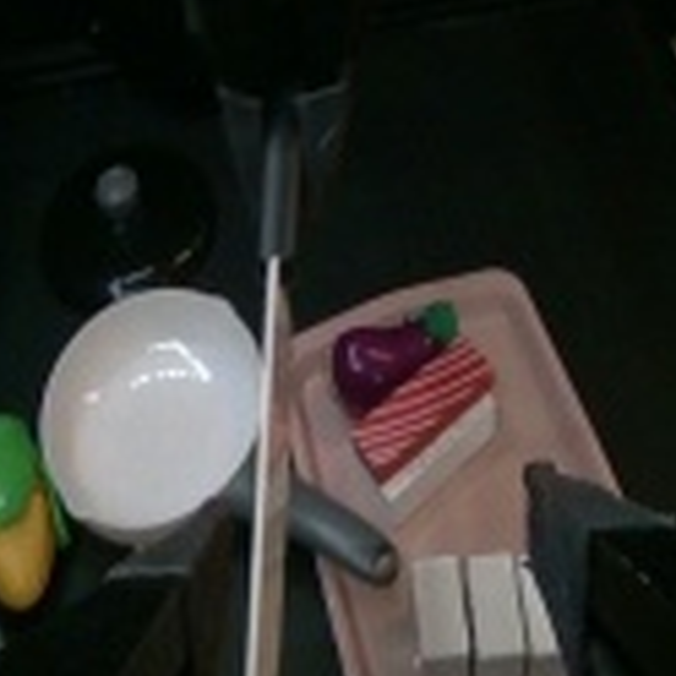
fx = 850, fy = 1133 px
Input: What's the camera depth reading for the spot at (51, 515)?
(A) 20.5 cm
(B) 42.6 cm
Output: (B) 42.6 cm
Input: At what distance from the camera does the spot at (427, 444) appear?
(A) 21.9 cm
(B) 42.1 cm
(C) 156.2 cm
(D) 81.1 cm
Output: (B) 42.1 cm
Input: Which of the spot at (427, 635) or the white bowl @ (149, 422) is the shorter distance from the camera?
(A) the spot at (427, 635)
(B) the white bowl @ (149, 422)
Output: (A) the spot at (427, 635)
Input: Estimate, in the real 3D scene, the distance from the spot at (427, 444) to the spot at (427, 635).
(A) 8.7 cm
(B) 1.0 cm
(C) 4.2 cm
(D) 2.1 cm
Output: (A) 8.7 cm
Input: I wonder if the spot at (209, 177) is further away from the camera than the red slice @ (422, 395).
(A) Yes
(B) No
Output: (A) Yes
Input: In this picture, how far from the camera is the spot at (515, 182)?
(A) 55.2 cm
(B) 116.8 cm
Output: (A) 55.2 cm
